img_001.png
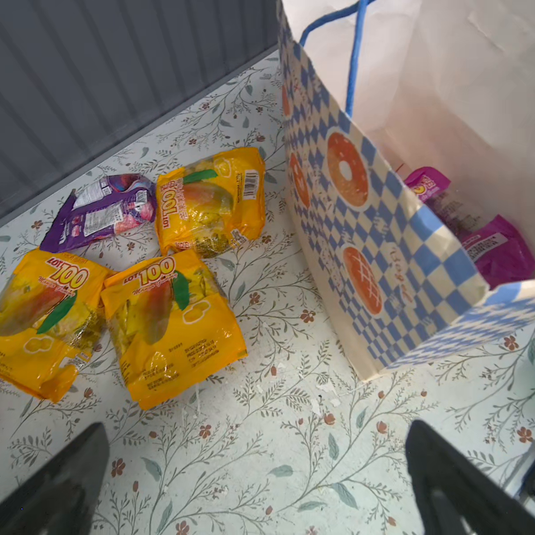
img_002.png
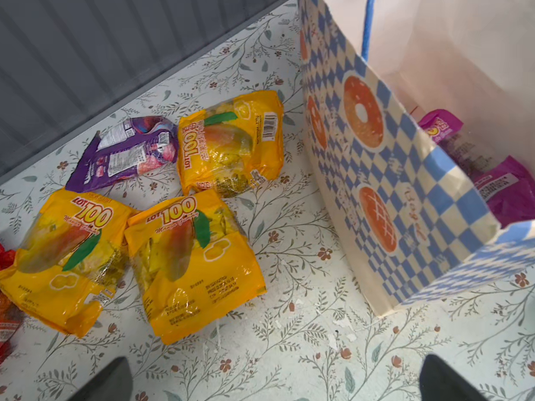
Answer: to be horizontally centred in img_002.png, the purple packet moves right.
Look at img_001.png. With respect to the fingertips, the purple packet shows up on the left side of the frame.
